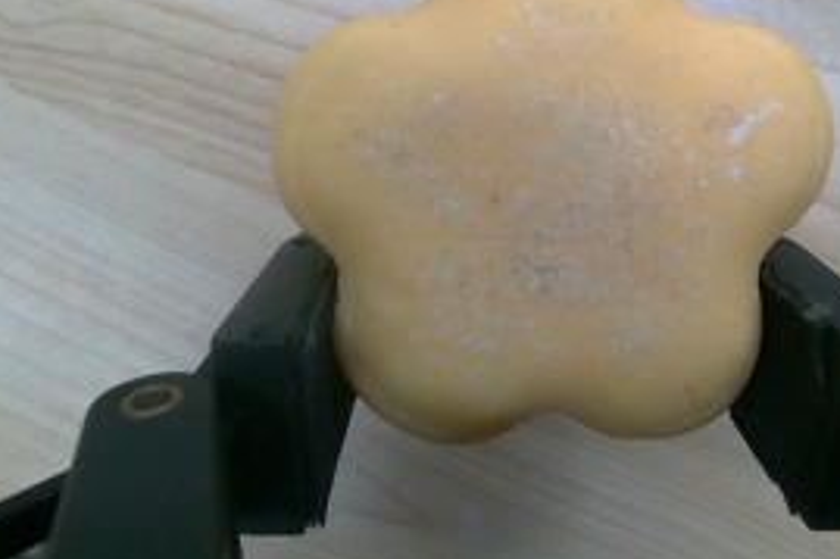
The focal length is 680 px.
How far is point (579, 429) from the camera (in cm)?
13.9
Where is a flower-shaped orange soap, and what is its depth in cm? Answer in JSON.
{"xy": [554, 176], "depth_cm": 7.0}
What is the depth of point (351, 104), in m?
0.07
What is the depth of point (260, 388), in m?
0.07
